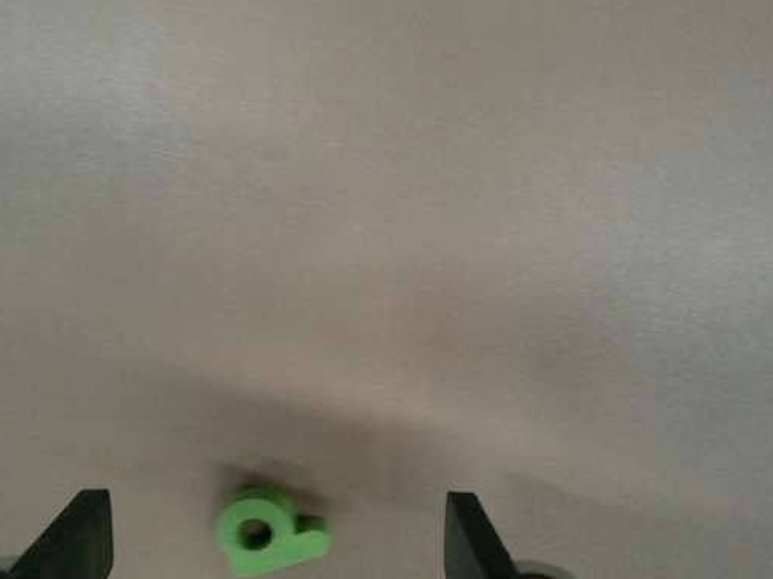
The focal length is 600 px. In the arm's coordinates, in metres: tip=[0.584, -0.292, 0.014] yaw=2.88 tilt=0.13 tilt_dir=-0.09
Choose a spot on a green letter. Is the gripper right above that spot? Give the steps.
Green letter: at (265, 530)
Where the gripper would land: (287, 503)
Error right in the image ≈ -0.008 m
Error up in the image ≈ -0.012 m
Image right, in the arm's axes = (cos(yaw), sin(yaw)) = (cos(2.88), sin(2.88)) = (-0.966, 0.259)
Image up, in the arm's axes = (-sin(yaw), cos(yaw)) = (-0.259, -0.966)
Move = error right × image right + error up × image up = -0.008 × (-0.966, 0.259) + (-0.012) × (-0.259, -0.966) = (0.011, 0.010) m
Target = tip + move = (0.584, -0.292) + (0.011, 0.010) = (0.595, -0.282) m
Length of the move = √(0.011² + 0.010²) = 0.015 m
Lined up (within 0.02 m)? 0.015 < 0.02, so yes
